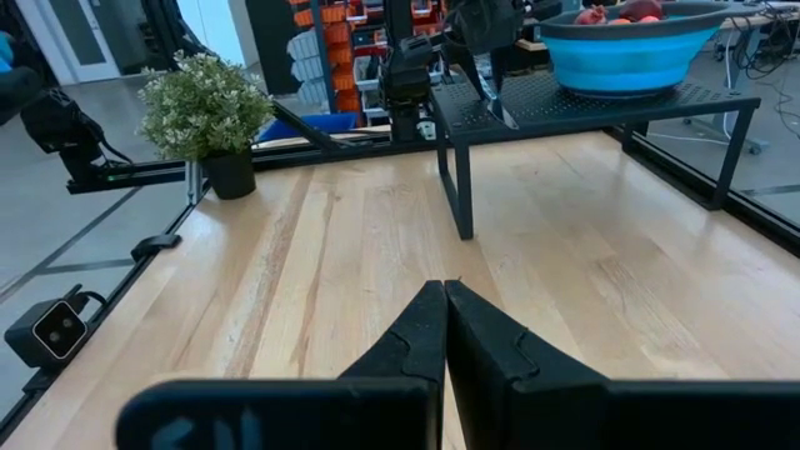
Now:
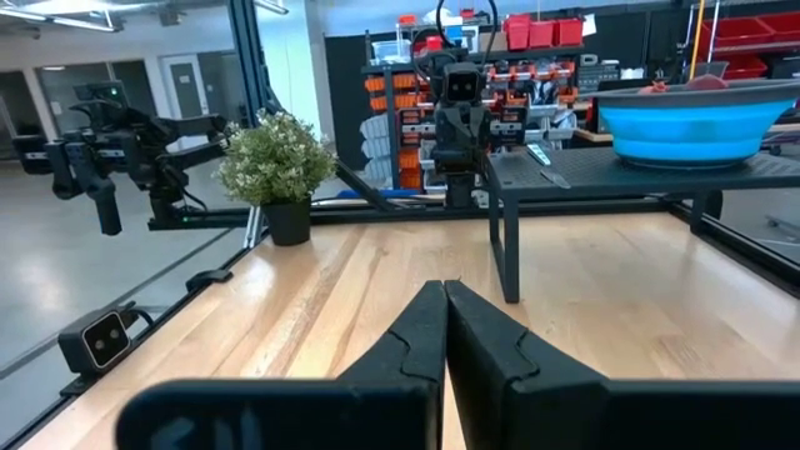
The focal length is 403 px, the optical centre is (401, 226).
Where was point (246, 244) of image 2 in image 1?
[188, 201]
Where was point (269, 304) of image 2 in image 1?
[227, 266]
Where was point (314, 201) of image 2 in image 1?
[253, 145]
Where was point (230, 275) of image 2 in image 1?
[178, 239]
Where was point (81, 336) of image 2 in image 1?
[32, 332]
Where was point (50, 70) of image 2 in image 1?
out of view
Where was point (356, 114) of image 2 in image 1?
[281, 32]
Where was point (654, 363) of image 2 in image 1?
[594, 286]
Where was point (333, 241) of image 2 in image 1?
[281, 189]
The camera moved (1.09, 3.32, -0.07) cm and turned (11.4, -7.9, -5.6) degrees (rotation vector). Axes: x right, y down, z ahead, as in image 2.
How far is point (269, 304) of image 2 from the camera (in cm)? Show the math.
Same point in image 1: (227, 266)
Lens distortion: small
With the camera's turn undone = (227, 266) rotated by (-11.4, 7.9, 5.6) degrees = (278, 331)
Disparity in y = 331 − 304 = 27 px
Pixels from centre = 331 − 226 = 105 px
Depth = (focal length × move down − pixels from centre × move ahead) ÷ disparity = (403 × 3.32 − 105 × (-0.07)) ÷ 27 = (1337.96 − (-7.35)) ÷ 27 = 1345.31 ÷ 27 = 49.8 cm
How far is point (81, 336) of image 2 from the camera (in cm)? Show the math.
Same point in image 1: (32, 332)
Lens distortion: small
With the camera's turn undone = (32, 332) rotated by (-11.4, 7.9, 5.6) degrees = (93, 373)
Disparity in y = 373 − 336 = 37 px
Pixels from centre = 373 − 226 = 147 px
Depth = (focal length × move down − pixels from centre × move ahead) ÷ disparity = (403 × 3.32 − 147 × (-0.07)) ÷ 37 = (1337.96 − (-10.29)) ÷ 37 = 1348.25 ÷ 37 = 36.4 cm
